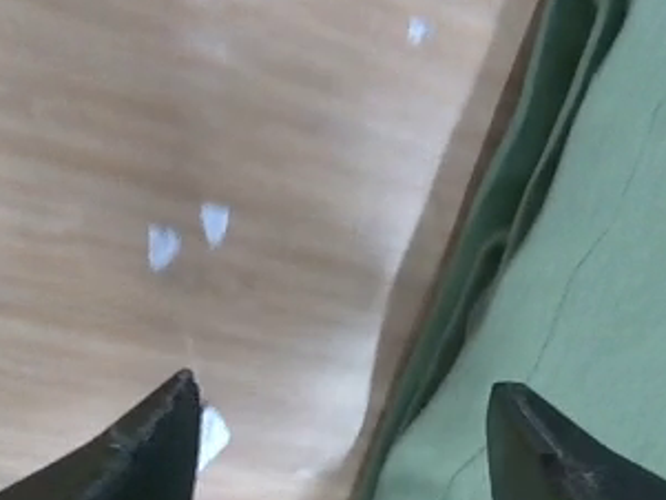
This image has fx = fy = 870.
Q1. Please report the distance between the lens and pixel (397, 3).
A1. 159 millimeters

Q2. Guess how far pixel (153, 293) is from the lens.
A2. 162 millimeters

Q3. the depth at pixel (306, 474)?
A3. 179 millimeters

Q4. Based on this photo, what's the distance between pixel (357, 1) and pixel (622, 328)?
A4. 85 millimeters

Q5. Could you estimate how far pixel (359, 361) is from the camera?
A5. 176 millimeters

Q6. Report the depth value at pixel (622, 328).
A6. 179 millimeters

